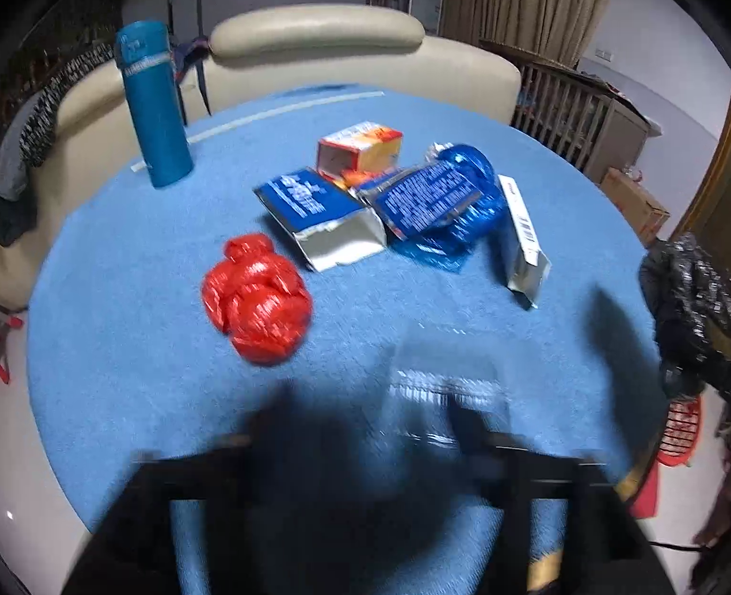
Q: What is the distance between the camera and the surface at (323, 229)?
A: The z-distance from the camera to the surface at (323, 229) is 7.0 inches.
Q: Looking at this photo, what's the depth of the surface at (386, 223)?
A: In camera coordinates, the surface at (386, 223) has a depth of 8.1 inches.
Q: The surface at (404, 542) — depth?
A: The picture puts the surface at (404, 542) at a depth of 4.0 inches.
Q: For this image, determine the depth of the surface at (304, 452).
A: The distance between the lens and the surface at (304, 452) is 5.1 inches.
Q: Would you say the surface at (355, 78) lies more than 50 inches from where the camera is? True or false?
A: false
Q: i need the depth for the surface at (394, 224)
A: The scene depth at the surface at (394, 224) is 8.0 inches.
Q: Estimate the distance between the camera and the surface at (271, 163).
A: The depth of the surface at (271, 163) is 12.7 inches.
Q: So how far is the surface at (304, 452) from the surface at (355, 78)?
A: Going straight from the surface at (304, 452) to the surface at (355, 78) covers 34.9 inches.
